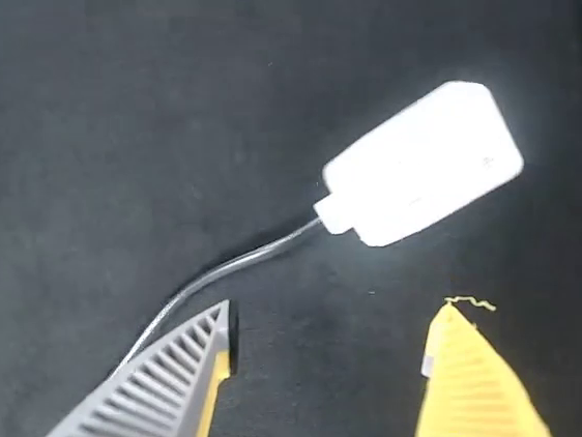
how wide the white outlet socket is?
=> 33 mm
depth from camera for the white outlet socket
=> 132 mm
